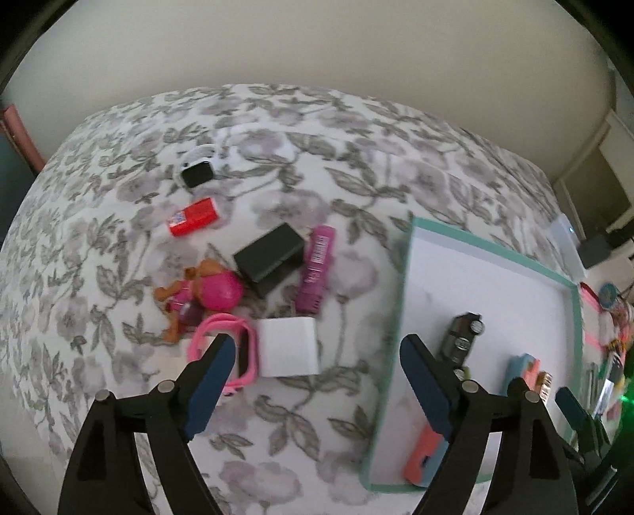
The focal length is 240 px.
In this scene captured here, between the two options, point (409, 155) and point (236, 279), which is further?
point (409, 155)

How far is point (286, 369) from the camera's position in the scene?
158 mm

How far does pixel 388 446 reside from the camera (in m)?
0.156

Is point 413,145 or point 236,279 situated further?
point 413,145

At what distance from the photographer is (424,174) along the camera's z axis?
0.258m

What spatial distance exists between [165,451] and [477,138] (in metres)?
0.532

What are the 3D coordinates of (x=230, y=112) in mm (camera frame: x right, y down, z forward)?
(-137, -254, 310)

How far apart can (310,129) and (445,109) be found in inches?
11.28

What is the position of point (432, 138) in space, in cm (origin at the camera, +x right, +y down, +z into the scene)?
(18.0, -20.6, 30.5)

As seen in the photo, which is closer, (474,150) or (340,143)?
(340,143)

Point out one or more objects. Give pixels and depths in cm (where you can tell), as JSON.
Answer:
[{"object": "floral bedspread", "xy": [357, 131], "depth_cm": 29.5}, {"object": "teal-rimmed tray", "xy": [404, 301]}]

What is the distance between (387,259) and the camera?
0.221 meters

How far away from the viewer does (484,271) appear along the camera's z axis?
21.9cm

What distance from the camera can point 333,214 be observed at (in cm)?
23.7

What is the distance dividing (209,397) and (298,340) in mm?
94

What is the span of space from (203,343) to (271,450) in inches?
3.98

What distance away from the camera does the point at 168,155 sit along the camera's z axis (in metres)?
0.271

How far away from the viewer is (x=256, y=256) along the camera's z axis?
174 mm
